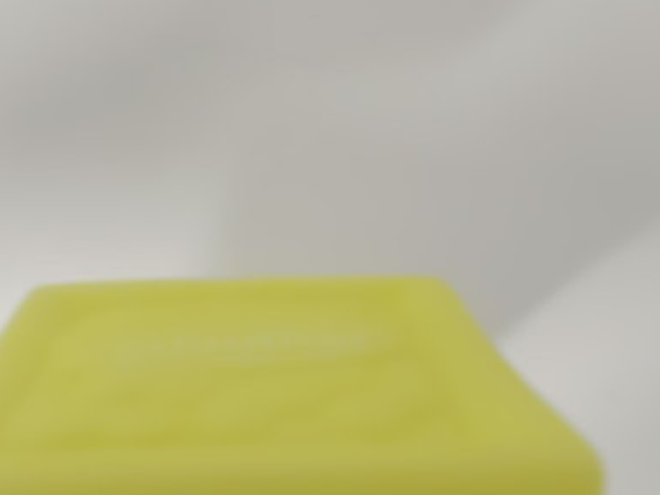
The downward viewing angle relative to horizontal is 76 deg.
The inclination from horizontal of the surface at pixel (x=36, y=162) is 0 deg.
